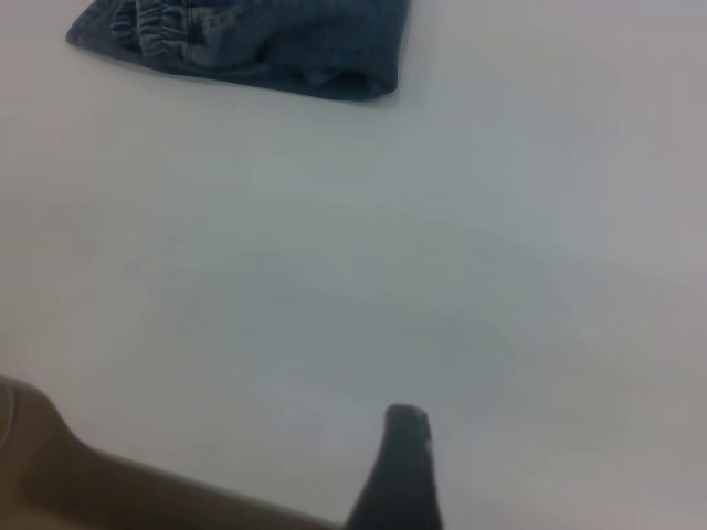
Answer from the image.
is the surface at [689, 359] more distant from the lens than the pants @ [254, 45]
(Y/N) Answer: N.
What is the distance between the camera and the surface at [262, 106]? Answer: 49.7 centimeters.
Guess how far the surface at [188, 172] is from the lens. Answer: 47.2 centimeters.
